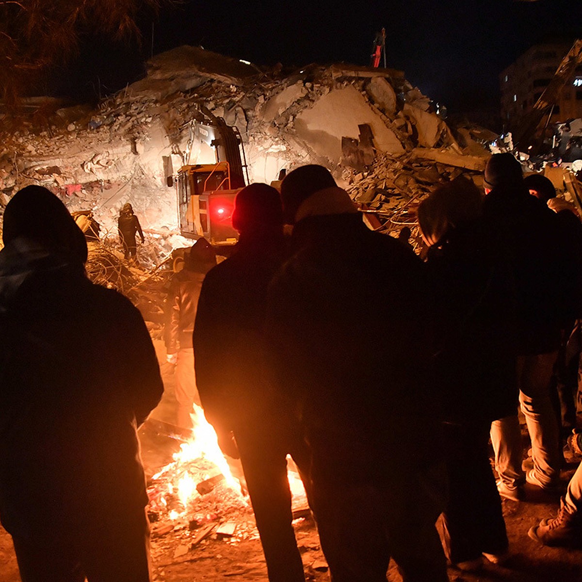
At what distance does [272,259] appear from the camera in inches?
93.8

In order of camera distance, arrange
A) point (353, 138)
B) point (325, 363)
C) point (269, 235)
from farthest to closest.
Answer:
point (353, 138)
point (269, 235)
point (325, 363)

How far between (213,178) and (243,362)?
1319 cm

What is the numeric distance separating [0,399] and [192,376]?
323 cm

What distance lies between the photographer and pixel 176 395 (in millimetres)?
5078

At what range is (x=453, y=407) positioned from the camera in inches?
91.6

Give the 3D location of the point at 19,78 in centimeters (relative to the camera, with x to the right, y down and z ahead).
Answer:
(-337, -263, 605)

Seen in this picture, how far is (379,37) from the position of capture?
26219 mm

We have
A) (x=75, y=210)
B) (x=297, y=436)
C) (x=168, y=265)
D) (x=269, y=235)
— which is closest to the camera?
(x=297, y=436)

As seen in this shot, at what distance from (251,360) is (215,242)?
11027 mm

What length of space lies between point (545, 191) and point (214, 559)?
352 centimetres

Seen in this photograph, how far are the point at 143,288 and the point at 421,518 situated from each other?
31.0 ft

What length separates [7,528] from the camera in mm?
1829

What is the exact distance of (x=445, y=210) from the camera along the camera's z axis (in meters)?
2.38

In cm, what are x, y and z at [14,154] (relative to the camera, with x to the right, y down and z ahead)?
(-1230, -607, 2167)

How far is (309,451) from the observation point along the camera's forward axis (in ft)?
6.29

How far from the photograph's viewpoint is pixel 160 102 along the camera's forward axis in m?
23.1

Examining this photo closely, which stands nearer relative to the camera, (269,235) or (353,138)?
(269,235)

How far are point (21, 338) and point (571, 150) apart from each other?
22193 millimetres

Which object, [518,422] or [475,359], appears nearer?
[475,359]

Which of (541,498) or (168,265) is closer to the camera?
(541,498)

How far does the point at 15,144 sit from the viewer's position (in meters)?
20.8

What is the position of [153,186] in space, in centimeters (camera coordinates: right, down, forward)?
(-639, -484, 2267)
